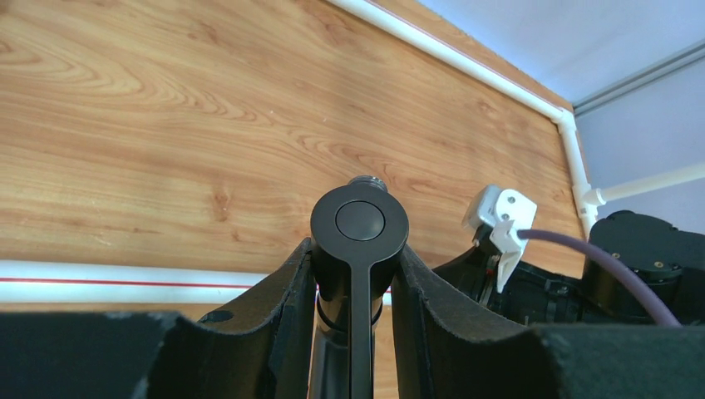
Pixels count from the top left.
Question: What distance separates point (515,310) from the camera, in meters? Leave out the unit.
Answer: 0.301

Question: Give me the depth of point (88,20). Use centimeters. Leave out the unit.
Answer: 29.9

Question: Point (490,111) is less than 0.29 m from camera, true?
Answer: no

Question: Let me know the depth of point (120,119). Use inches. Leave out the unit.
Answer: 11.5

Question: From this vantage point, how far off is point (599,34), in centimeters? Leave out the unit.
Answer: 71.0

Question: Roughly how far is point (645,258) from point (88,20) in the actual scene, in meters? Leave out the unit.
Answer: 0.456

